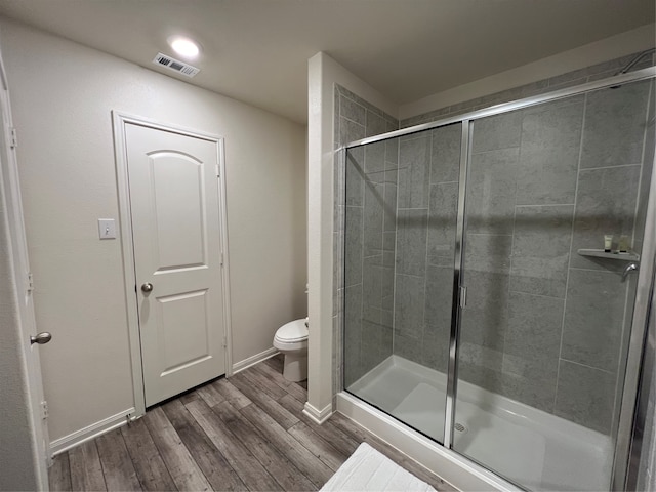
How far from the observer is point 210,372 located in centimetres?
214

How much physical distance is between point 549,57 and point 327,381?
257cm

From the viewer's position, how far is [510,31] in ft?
4.54

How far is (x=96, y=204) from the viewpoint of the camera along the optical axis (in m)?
1.54

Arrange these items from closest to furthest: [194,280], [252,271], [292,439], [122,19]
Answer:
[122,19]
[292,439]
[194,280]
[252,271]

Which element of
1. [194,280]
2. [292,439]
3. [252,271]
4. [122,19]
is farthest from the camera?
[252,271]

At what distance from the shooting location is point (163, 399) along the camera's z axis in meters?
1.89

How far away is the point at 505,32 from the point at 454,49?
0.26 m

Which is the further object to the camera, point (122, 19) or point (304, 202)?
point (304, 202)

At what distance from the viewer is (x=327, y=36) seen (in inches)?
56.0

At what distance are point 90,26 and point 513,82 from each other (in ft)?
8.30

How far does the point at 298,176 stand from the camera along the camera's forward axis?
8.75 ft

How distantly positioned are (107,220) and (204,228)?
1.91 feet

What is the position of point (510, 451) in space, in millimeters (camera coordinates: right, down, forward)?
(1078, 1211, 1505)

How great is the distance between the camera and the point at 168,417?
1.78 metres

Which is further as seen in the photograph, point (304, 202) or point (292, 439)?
point (304, 202)

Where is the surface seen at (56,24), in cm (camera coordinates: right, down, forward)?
(-138, -113, 130)

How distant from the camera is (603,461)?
1.39 metres

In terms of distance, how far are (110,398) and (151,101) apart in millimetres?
1964

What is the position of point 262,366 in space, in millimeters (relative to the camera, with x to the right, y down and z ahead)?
(-615, 1137, 2412)

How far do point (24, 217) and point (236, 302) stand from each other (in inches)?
54.1

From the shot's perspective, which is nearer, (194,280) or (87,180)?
(87,180)

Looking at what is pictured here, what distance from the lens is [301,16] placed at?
1281 mm
